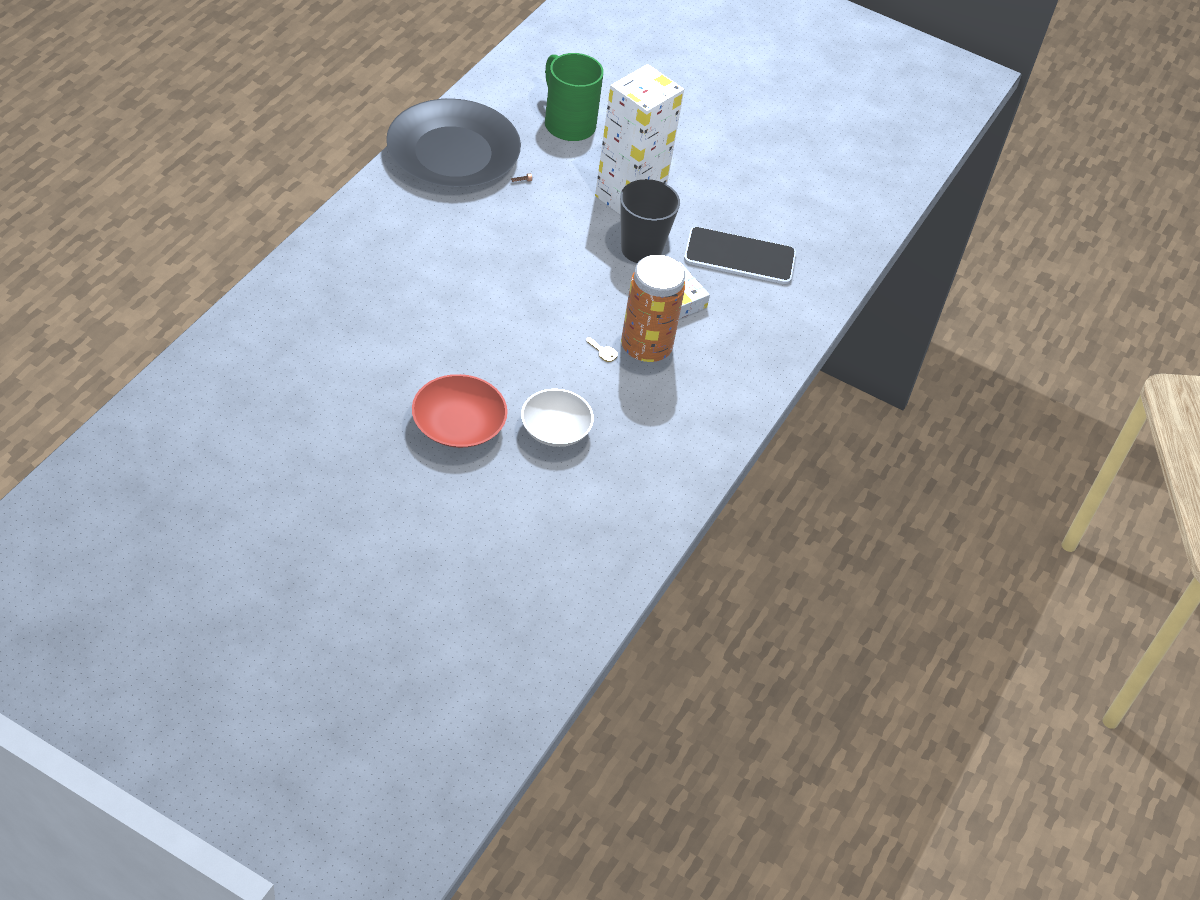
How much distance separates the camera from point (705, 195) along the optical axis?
8.089ft

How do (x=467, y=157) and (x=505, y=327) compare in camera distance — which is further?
(x=467, y=157)

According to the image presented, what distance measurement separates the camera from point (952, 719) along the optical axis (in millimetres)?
2917

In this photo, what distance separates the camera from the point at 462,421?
2137 mm

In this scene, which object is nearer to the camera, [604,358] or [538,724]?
[538,724]

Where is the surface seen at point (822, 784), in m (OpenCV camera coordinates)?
(0.369, 0.555, 2.809)

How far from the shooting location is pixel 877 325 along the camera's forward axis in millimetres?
3254

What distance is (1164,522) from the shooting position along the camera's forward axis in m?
3.253

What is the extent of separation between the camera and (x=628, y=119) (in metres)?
2.296

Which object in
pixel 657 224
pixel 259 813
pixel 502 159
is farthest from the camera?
pixel 502 159

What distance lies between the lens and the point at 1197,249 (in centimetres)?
377.5

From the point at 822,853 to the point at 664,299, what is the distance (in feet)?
3.474

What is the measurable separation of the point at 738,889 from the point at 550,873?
11.75 inches

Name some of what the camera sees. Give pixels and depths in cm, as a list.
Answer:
- bowl [459,410]: 214.8 cm
- jar [653,308]: 215.7 cm

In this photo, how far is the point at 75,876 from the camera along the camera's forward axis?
1.342 m

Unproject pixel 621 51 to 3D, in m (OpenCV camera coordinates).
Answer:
(0.034, -0.627, 2.661)

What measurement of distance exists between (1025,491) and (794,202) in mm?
1052

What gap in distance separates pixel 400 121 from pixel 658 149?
39.7cm
